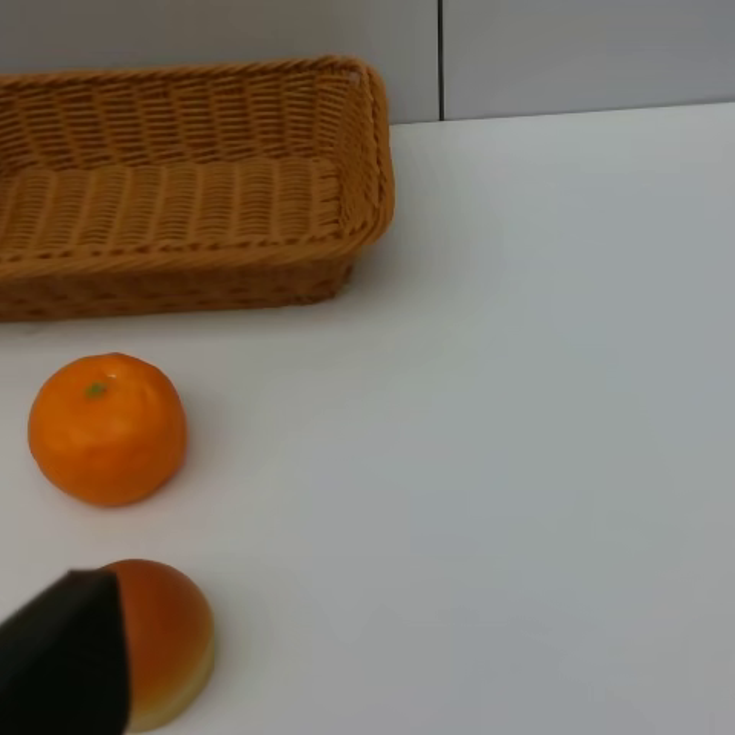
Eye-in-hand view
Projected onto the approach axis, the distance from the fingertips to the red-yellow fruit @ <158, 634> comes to 0.190m.
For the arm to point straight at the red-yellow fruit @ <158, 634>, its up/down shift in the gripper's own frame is 0.152m down.
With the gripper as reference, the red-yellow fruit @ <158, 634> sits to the left.
